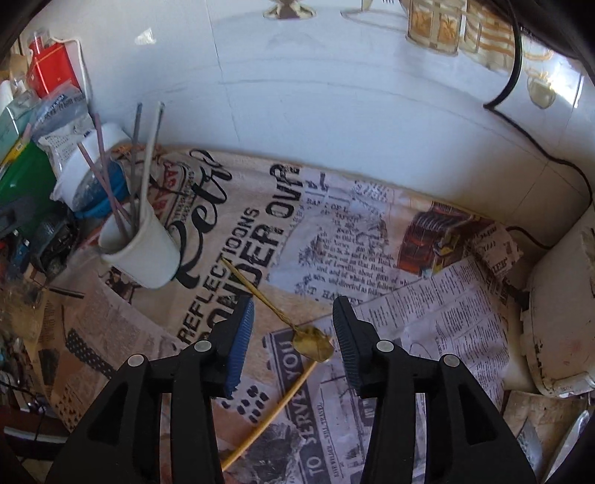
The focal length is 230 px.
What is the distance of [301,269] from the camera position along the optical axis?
279 millimetres

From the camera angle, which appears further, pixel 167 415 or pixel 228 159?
pixel 228 159

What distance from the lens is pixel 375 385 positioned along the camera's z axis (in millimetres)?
65

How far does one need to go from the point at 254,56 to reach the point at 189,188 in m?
0.256

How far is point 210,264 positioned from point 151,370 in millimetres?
236

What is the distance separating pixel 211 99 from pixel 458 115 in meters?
0.318

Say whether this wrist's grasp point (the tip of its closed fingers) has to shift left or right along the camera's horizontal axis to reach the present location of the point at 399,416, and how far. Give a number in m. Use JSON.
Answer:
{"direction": "right", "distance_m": 0.028}

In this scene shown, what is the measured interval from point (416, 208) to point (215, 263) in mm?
277

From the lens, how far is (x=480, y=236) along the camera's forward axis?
0.251 meters

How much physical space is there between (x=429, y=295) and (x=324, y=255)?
0.483 feet

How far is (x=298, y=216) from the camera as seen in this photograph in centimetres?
32.2

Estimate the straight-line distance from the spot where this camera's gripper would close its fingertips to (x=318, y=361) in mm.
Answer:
126

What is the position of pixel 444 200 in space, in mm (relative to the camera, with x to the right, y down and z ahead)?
(215, -64, 265)

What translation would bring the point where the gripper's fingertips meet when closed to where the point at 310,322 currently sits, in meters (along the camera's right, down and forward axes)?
(0.020, 0.048, 0.114)

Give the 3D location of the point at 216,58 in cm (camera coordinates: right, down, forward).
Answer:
(-9.4, -23.5, 20.5)

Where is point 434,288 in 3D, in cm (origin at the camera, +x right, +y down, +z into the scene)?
(18.3, 5.4, 25.0)

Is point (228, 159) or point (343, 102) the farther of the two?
point (228, 159)

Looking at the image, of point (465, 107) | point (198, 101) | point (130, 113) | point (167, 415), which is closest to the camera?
point (465, 107)

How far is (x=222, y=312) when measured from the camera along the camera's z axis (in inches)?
10.07

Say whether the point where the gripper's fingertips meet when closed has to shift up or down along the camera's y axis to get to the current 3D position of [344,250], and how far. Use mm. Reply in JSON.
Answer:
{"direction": "up", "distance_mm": 31}

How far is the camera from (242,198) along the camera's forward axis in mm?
349

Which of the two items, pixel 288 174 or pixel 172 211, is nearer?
pixel 288 174

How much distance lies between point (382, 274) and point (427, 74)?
238mm

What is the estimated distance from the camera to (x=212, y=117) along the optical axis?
293mm

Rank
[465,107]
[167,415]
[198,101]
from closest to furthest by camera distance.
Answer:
[465,107]
[167,415]
[198,101]

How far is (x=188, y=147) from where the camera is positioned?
36.0 centimetres

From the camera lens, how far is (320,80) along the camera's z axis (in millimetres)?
205
